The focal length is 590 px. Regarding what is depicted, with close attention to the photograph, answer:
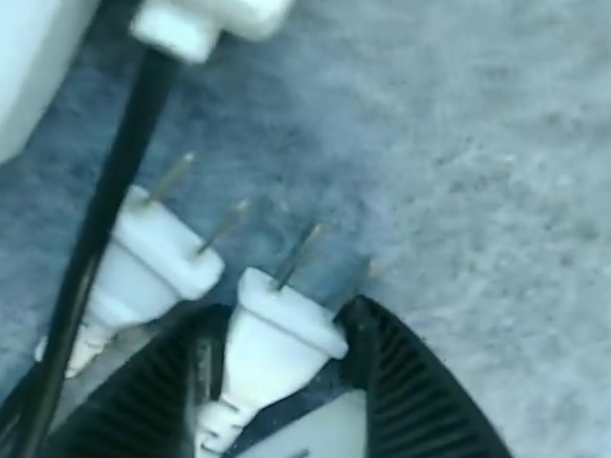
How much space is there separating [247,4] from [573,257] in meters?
0.080

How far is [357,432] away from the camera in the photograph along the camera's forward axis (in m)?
0.096

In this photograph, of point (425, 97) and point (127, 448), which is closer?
point (127, 448)

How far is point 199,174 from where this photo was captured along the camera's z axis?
0.112 metres

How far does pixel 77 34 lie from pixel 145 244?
0.122 ft

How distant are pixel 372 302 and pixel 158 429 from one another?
46mm

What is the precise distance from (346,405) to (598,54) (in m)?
0.079

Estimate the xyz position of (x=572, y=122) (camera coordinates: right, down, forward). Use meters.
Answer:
(0.051, -0.020, 0.112)

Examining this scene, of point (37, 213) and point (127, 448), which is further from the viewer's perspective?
point (37, 213)

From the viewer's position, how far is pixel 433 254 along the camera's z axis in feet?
0.387

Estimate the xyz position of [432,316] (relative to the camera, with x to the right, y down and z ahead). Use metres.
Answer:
(0.026, 0.018, 0.121)

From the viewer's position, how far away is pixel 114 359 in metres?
0.123

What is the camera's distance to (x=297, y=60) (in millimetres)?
107

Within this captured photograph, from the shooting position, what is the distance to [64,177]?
0.111 metres

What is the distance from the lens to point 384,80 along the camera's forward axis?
109mm

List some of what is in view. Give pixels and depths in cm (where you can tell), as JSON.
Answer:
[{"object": "carpet", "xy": [533, 162], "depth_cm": 11.4}, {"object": "held plug", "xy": [268, 352], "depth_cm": 11.0}, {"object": "black cord", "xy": [113, 187]}]

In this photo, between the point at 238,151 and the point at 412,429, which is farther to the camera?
the point at 238,151

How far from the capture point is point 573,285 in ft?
0.394
